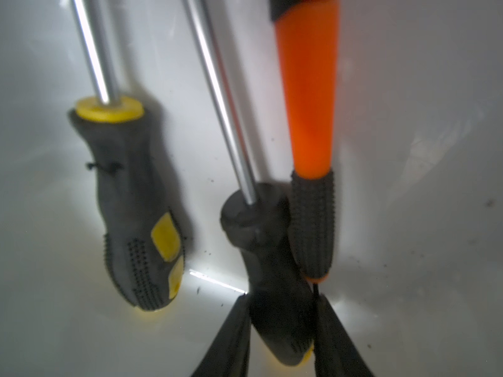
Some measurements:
**Question:** What depth does the camera see the yellow-trimmed screwdriver at (131,209) at?
**Answer:** ~7.4 cm

**Question:** What planar nudge makes the fingers point straight at the yellow-trimmed screwdriver at (131,209)?
**Answer:** left by 5.3 cm, up by 4.8 cm

